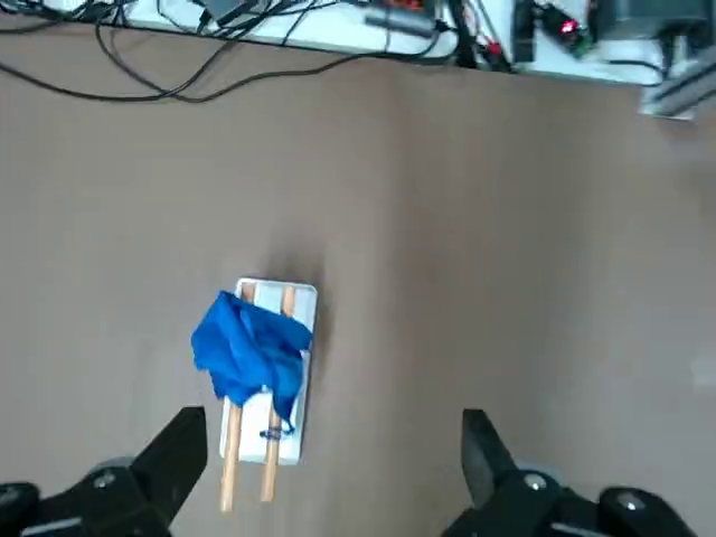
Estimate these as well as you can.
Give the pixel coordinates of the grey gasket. Grey gasket not visible
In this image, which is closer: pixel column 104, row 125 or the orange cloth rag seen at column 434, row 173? Not in view
Give a pixel on the rag, and its distance along the optical axis in cm. column 247, row 348, 40.7 cm
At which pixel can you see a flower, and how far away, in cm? Not in view
